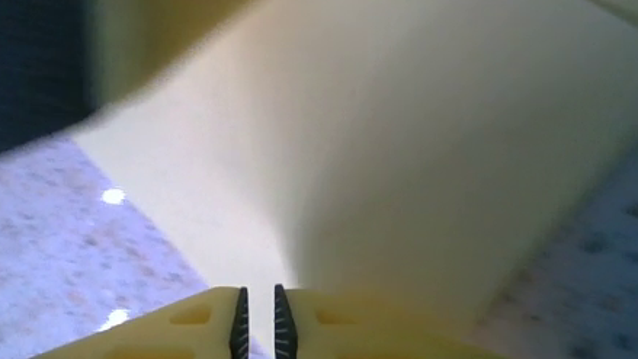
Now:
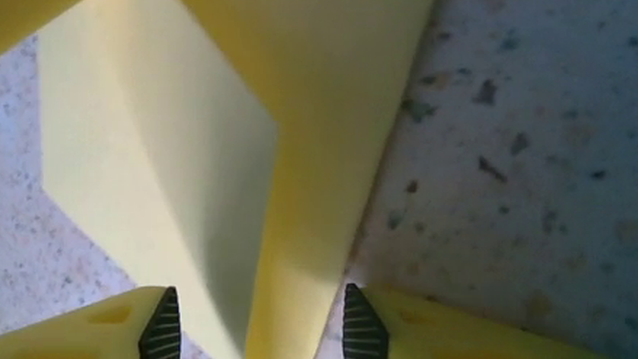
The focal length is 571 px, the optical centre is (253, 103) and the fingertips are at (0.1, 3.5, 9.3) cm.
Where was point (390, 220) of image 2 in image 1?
[590, 242]
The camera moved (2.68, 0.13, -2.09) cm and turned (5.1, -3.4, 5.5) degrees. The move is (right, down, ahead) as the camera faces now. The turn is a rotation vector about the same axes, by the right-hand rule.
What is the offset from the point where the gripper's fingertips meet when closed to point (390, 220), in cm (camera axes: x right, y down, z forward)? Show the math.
Match in image 1: (590, 242)
Lens distortion: small
With the camera's turn undone = (590, 242) rotated by (-5.1, 3.4, -5.5) degrees = (662, 267)
Parallax in x = 662 - 390 = 272 px
Pixels from centre = 662 - 253 = 409 px
Depth = (focal length × move right - pixels from centre × move ahead) / parallax = (571 × 2.68 - 409 × (-2.09)) / 272 = (1530.28 - (-854.81)) / 272 = 2385.09 / 272 = 8.8 cm
Right of the camera = (x - centre x) × depth / focal length = (390 - 253) × 8.8 / 571 = 2.1 cm
Down from the camera = (y - centre y) × depth / focal length = (220 - 103) × 8.8 / 571 = 1.8 cm
Offset = (right, down, depth) - fingertips = (2.1, 1.8, 8.8) - (0.1, 3.5, 9.3) = (2.0, -1.7, -0.5) cm
Is that point where the fingertips would close? maybe
